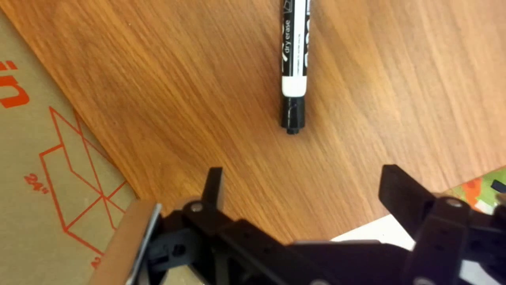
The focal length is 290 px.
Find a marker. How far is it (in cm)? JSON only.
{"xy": [297, 82], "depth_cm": 20.2}
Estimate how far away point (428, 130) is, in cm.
22.3
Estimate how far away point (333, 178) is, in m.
0.240
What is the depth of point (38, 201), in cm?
17.7
